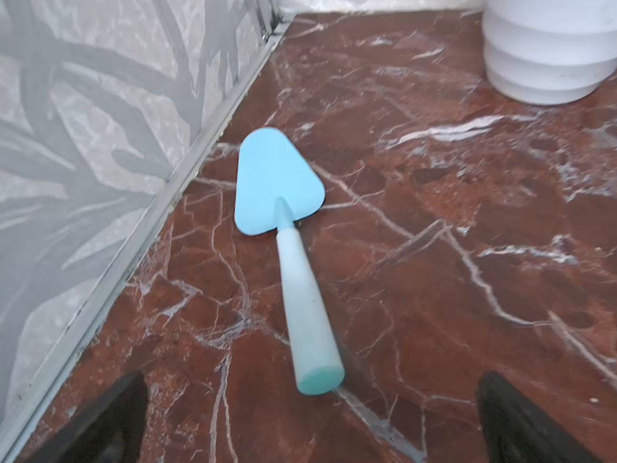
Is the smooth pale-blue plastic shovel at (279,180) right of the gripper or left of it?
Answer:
Left
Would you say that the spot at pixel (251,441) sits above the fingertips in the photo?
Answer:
No
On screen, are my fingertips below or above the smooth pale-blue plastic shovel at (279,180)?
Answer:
Below
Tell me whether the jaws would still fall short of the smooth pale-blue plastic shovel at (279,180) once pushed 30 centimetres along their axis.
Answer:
No
